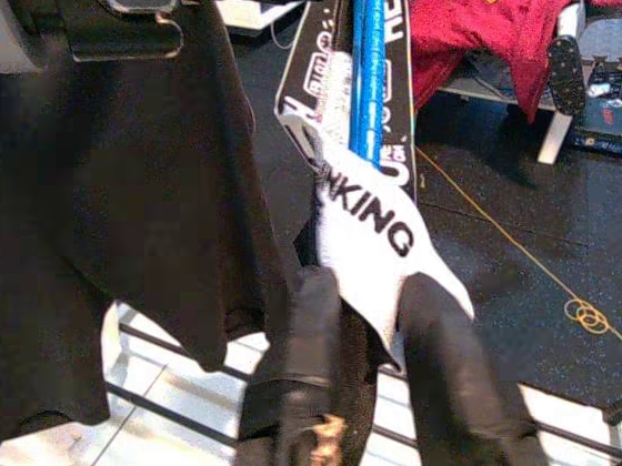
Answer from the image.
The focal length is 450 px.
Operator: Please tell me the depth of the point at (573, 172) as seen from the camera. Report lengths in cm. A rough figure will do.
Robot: About 127 centimeters.
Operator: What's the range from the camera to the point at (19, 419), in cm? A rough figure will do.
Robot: About 49 centimeters.
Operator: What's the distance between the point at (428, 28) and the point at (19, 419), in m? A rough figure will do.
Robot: About 1.08 meters.
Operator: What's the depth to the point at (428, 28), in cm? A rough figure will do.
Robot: About 107 centimeters.
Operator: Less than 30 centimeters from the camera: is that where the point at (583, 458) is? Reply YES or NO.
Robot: NO.
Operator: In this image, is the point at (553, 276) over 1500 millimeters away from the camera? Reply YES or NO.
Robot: NO.
